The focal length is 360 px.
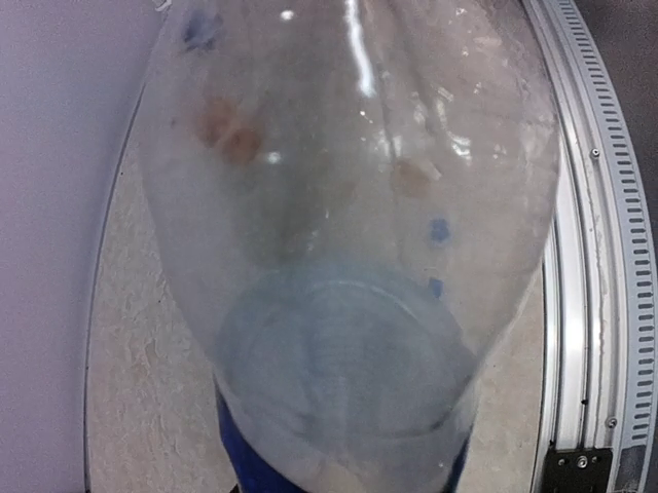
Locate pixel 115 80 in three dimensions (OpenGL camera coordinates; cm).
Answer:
(-47.3, 36.8, -64.7)

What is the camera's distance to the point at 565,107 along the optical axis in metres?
0.33

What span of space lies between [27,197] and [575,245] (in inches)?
31.40

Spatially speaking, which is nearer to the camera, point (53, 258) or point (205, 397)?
point (205, 397)

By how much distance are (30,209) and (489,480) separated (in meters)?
0.77

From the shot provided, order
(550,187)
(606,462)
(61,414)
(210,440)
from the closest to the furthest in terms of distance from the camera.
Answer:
(606,462) → (550,187) → (210,440) → (61,414)

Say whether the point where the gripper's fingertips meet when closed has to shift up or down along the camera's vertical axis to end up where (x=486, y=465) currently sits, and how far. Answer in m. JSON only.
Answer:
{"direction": "down", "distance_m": 0.161}

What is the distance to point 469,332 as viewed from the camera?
327 mm

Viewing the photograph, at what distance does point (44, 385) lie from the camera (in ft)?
1.57

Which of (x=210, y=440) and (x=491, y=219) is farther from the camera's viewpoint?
(x=210, y=440)

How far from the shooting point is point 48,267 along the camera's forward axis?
1.699 feet

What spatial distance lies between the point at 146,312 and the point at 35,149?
0.37 metres

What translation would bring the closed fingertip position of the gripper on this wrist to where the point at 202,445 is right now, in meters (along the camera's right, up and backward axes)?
(-0.170, -0.211, -0.316)

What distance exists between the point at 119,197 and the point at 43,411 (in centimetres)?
43.4

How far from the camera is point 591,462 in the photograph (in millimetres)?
237

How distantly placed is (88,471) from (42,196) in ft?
1.72

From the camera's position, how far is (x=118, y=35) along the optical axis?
24.98 inches

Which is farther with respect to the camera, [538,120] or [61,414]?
[61,414]

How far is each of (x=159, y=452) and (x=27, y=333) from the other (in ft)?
1.04

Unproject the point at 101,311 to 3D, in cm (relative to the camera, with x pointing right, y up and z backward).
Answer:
(-41.0, -11.5, -55.5)

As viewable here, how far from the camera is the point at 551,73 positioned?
34.8 cm

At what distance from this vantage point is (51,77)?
1.640ft

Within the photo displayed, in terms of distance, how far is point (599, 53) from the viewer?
0.33 metres

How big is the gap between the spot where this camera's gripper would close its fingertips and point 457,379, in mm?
270

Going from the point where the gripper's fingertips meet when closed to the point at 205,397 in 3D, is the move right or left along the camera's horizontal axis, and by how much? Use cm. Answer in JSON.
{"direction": "left", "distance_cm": 16.3}

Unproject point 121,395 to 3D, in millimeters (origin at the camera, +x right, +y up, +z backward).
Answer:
(-339, -242, -490)

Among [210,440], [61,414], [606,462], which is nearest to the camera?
[606,462]
